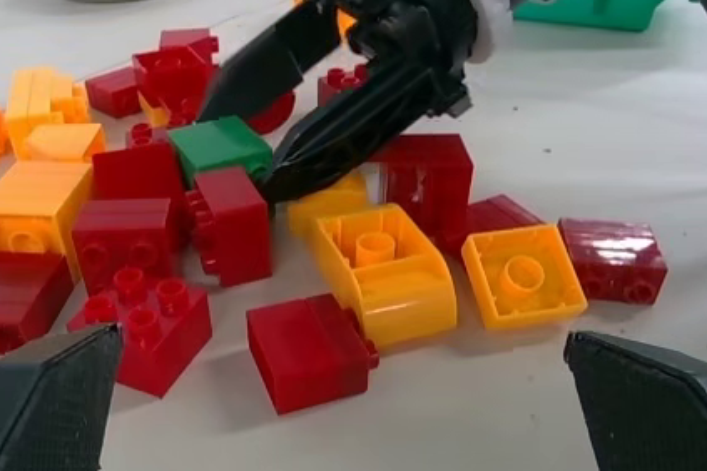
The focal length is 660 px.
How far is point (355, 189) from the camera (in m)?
0.25
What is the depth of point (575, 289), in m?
0.21
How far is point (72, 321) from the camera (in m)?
0.21
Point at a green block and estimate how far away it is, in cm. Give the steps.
Position in the image: (221, 146)
Edge pixels: (178, 155), (269, 146)
Size in the image = sqrt((269 - 178)^2 + (155 - 146)^2) = 91 px
Physical size ≈ 3.6 cm
Distance from the camera = focal length * physical size / size in the image = 660 * 3.6 / 91 = 26.1 cm
